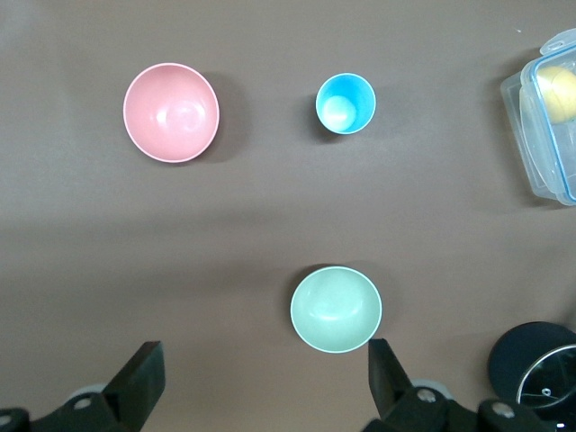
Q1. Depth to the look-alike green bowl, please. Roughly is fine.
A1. 22 in

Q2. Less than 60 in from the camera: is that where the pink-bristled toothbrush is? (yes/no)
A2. no pink-bristled toothbrush visible

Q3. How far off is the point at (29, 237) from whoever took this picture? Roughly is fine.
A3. 22 in

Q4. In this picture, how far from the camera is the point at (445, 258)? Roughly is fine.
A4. 22 in

